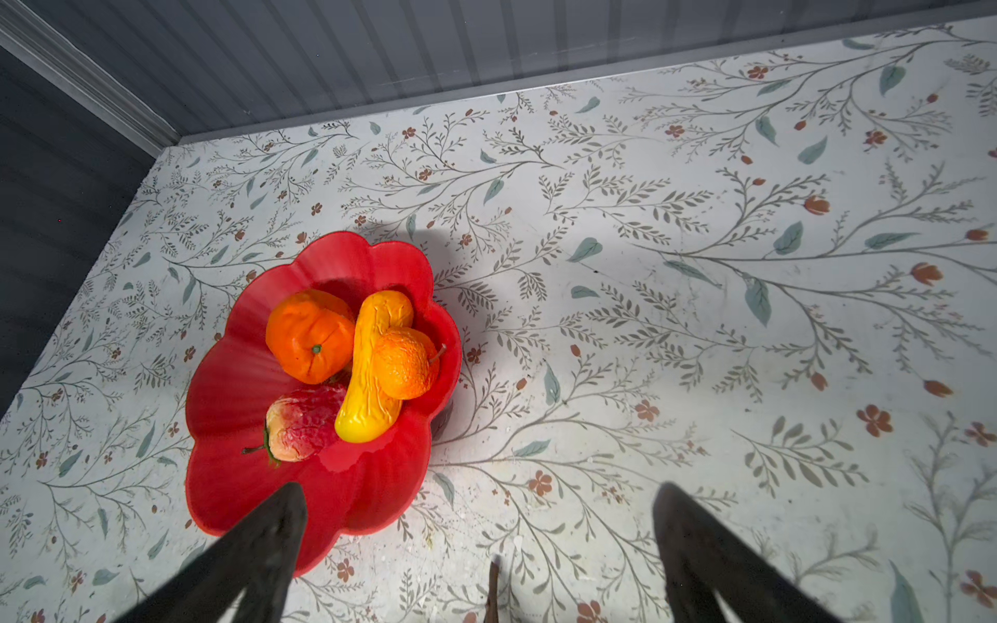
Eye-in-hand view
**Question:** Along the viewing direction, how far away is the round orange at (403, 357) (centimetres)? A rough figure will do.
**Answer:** 25 centimetres.

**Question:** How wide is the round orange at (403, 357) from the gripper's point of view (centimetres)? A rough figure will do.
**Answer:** Just about 5 centimetres.

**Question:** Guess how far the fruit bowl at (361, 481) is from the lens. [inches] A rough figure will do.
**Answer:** That's 11 inches.

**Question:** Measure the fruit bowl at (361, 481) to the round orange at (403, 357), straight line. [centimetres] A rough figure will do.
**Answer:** Somewhere around 10 centimetres.

